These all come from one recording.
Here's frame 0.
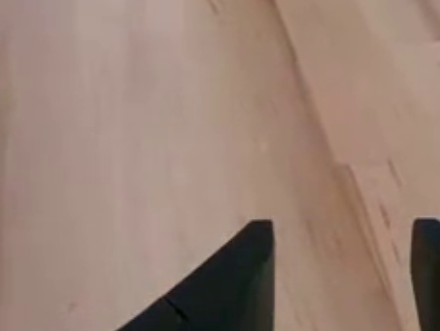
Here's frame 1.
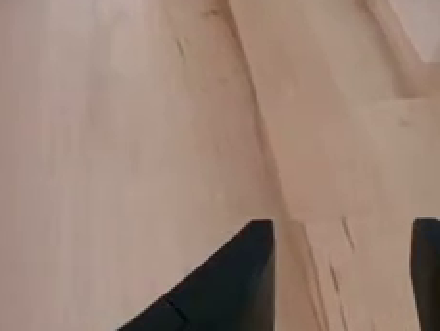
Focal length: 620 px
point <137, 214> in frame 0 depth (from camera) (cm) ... 23
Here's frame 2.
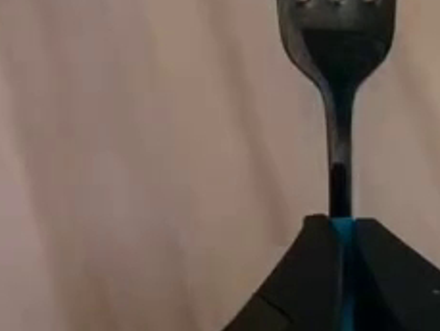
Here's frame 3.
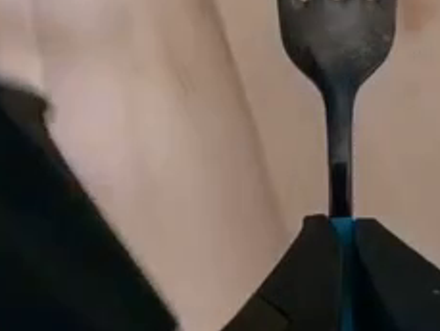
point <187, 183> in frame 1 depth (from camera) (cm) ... 25
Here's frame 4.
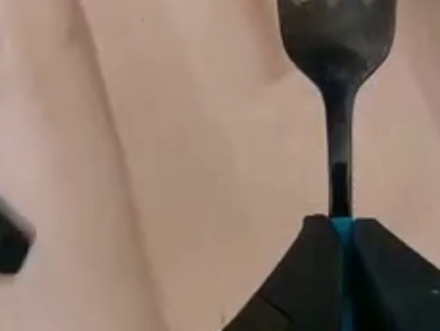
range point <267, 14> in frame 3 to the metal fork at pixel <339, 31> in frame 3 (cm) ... 14
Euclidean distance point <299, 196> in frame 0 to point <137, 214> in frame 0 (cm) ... 6
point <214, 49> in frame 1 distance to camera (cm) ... 31
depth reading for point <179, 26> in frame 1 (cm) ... 32
